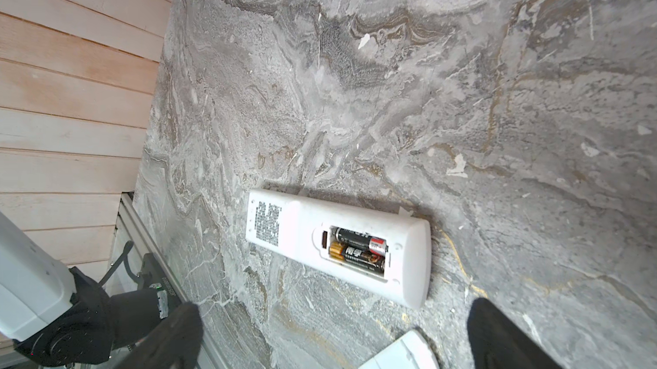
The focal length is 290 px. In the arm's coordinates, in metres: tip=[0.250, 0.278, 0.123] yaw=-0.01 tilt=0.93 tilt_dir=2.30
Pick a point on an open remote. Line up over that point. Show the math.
Open remote: at (408, 256)
Going straight down, the gripper lands at: (450, 264)
Offset right in the picture ≈ -0.016 m
Offset up in the picture ≈ 0.006 m
Picture right, in the arm's axes = (cos(yaw), sin(yaw)) = (cos(-0.01), sin(-0.01)) = (1.000, -0.010)
Picture up, in the arm's axes = (-sin(yaw), cos(yaw)) = (0.010, 1.000)
Move = offset right * picture right + offset up * picture up = -0.016 * (1.000, -0.010) + 0.006 * (0.010, 1.000) = (-0.016, 0.006) m
New position = tip + move = (0.250, 0.278) + (-0.016, 0.006) = (0.234, 0.284) m
Distance to move = sqrt((-0.016)^2 + 0.006^2) = 0.017 m
Already lined up (within 0.02 m)? 0.017 < 0.02, so yes
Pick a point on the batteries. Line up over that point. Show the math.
Batteries: at (357, 254)
Going straight down, the gripper lands at: (450, 264)
Offset right in the picture ≈ -0.055 m
Offset up in the picture ≈ 0.003 m
Picture right, in the arm's axes = (cos(yaw), sin(yaw)) = (cos(-0.01), sin(-0.01)) = (1.000, -0.010)
Picture up, in the arm's axes = (-sin(yaw), cos(yaw)) = (0.010, 1.000)
Move = offset right * picture right + offset up * picture up = -0.055 * (1.000, -0.010) + 0.003 * (0.010, 1.000) = (-0.055, 0.004) m
New position = tip + move = (0.250, 0.278) + (-0.055, 0.004) = (0.195, 0.282) m
Distance to move = sqrt((-0.055)^2 + 0.004^2) = 0.055 m
Already lined up (within 0.02 m)? 0.055 >= 0.02, so no
